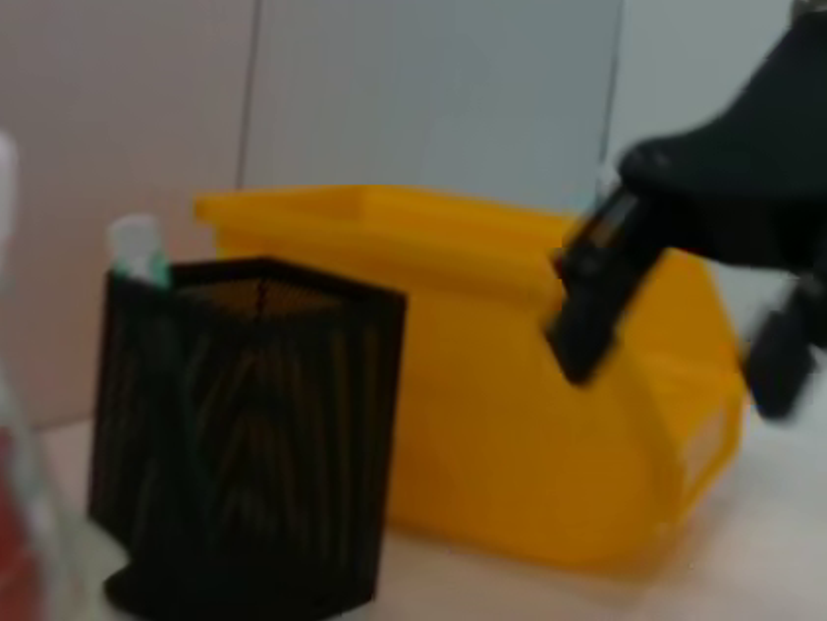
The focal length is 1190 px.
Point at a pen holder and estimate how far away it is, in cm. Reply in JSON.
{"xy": [250, 378], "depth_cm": 35.9}
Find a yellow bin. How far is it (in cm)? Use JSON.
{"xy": [515, 462], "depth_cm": 46.4}
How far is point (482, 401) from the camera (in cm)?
46.6
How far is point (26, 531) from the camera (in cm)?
15.0
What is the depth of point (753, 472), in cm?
61.9
